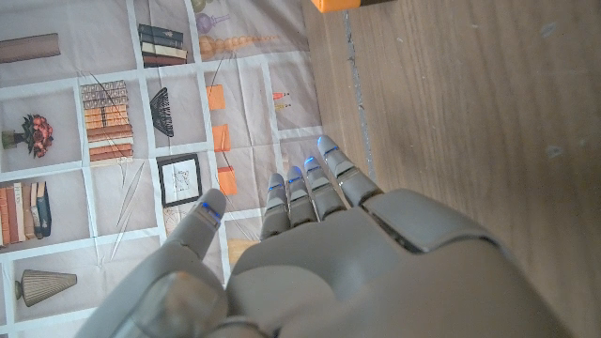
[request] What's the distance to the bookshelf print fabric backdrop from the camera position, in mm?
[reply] 509 mm
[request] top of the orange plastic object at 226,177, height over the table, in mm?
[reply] 268 mm
